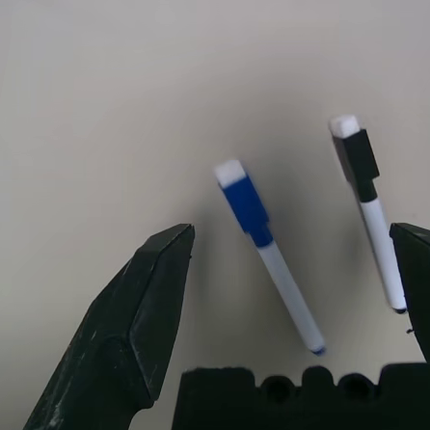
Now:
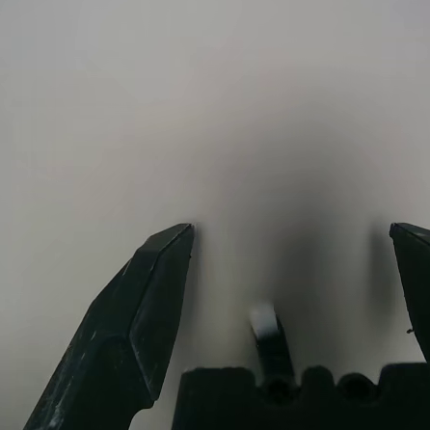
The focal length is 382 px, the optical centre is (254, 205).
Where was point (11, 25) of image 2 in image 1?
out of view
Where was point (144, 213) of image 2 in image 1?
[225, 53]
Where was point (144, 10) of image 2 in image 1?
out of view
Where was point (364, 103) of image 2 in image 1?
out of view
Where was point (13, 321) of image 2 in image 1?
[129, 169]
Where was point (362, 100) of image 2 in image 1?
out of view
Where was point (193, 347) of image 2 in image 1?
[280, 176]
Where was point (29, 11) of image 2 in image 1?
out of view
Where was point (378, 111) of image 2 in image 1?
out of view
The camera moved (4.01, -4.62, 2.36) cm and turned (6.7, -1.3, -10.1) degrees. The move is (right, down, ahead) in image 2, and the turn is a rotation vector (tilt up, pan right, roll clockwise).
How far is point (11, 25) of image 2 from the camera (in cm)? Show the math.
In image 1: out of view, so can't triangulate
Depth by eye: about 11.4 cm
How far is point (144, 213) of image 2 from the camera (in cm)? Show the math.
In image 1: (225, 53)
Lens distortion: small
Corrected for the turn = (225, 53) rotated by (-6.7, 1.3, 10.1) degrees = (257, 101)
Shift in x = 257 - 144 = 113 px
Pixels from centre = 257 - 254 = 3 px
Depth = (focal length * move right - pixels from centre * move ahead) / shift = (382 * 4.01 - 3 * 2.36) / 113 = (1531.82 - 7.08) / 113 = 1524.74 / 113 = 13.5 cm
